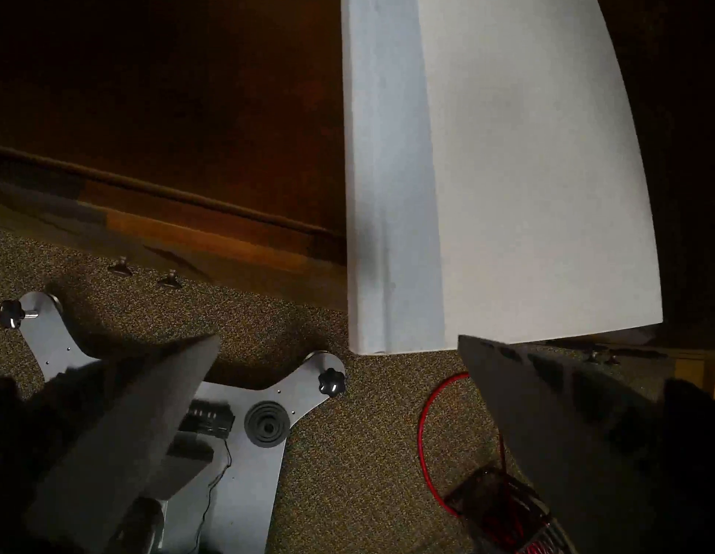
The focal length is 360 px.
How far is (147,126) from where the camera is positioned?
0.145m

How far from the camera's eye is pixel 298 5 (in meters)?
0.168

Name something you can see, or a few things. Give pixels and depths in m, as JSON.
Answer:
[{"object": "grey-blue spine strip", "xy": [397, 147], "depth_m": 0.158}]

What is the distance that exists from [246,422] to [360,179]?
756mm

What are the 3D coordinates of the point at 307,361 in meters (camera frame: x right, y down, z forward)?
(-0.113, 0.196, 0.828)

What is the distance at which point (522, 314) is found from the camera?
0.170 metres

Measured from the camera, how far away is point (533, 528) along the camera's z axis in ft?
2.565

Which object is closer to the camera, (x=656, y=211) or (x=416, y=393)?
(x=656, y=211)

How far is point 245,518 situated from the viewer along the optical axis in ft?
2.494

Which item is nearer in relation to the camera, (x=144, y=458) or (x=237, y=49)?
(x=144, y=458)

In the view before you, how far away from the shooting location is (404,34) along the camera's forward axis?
0.539ft

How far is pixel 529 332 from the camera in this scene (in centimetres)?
17.1

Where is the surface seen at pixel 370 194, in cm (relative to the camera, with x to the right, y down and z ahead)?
(0.6, -3.5, 15.5)

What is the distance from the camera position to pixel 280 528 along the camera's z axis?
870 mm

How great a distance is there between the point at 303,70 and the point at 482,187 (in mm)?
106

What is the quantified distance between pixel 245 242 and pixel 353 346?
69mm

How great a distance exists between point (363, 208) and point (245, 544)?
35.95 inches

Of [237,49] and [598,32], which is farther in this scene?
[598,32]
